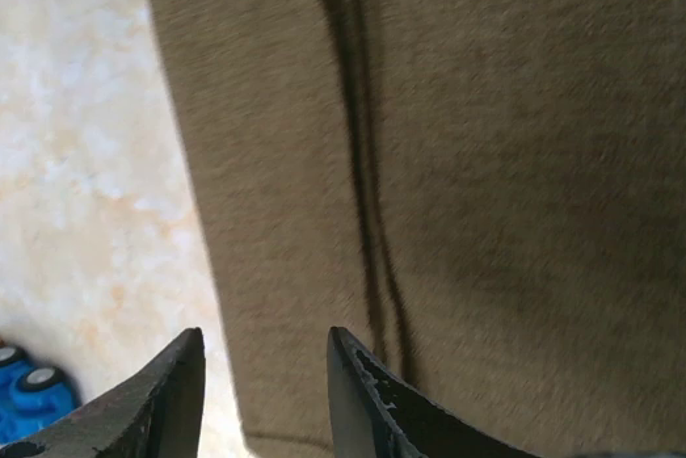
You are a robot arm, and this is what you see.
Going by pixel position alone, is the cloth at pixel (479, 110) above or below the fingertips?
above

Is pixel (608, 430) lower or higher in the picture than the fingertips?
lower

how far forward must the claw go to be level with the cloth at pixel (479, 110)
approximately 41 millimeters

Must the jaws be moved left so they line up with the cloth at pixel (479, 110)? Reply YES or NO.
NO

